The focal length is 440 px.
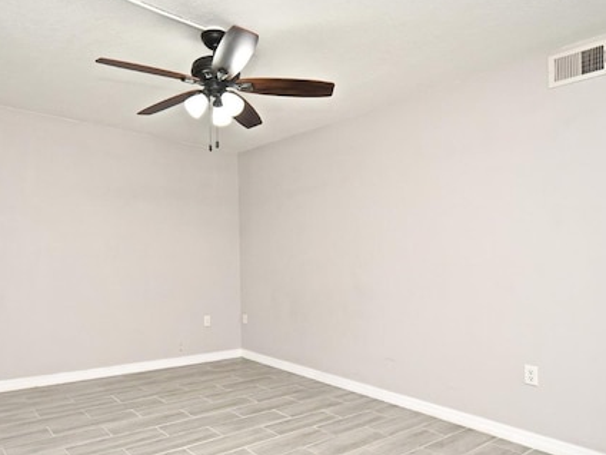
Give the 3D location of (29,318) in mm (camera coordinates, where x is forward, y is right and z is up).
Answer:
(3797, -2516, -833)

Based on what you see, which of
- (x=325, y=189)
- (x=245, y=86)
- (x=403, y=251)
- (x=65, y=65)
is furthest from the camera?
(x=325, y=189)

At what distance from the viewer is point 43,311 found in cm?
389

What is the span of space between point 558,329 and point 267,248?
2983 millimetres

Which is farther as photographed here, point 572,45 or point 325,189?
point 325,189

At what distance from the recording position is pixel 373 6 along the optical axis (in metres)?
2.48

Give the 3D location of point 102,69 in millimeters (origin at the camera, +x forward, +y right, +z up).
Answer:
(3091, -1412, 1096)

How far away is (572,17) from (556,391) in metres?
2.14

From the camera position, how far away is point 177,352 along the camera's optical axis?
4.77m

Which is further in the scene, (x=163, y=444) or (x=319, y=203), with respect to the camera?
(x=319, y=203)

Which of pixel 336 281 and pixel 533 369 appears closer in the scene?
pixel 533 369

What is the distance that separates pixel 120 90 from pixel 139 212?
1.49m

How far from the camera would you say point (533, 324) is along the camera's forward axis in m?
2.95

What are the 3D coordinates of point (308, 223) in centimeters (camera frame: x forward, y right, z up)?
(460, 3, 2)

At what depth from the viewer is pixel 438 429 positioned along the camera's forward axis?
122 inches

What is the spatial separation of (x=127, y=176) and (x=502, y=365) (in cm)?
379

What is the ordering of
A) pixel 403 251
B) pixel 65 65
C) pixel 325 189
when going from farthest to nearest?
pixel 325 189 > pixel 403 251 > pixel 65 65

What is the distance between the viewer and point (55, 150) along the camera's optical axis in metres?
4.07

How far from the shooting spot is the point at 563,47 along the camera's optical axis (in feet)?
9.78

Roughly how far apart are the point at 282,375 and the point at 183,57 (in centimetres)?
308

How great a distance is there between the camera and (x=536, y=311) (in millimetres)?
2949

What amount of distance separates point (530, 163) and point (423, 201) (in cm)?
79

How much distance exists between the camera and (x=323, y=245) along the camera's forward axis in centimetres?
442
